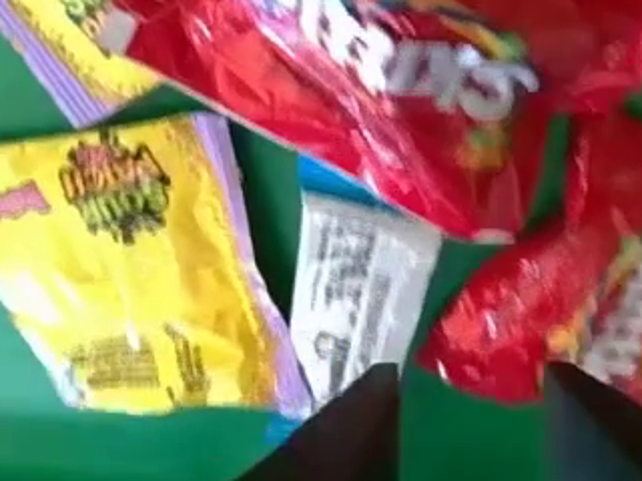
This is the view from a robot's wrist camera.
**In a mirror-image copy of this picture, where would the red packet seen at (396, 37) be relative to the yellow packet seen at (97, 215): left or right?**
left

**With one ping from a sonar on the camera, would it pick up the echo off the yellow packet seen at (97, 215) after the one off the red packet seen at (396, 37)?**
yes

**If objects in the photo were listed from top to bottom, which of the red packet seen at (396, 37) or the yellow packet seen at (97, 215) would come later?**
the yellow packet

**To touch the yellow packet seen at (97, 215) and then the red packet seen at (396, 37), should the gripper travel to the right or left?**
right

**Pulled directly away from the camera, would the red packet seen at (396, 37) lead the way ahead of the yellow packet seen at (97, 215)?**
no

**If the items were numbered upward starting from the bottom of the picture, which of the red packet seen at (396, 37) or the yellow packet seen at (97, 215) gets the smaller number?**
the yellow packet

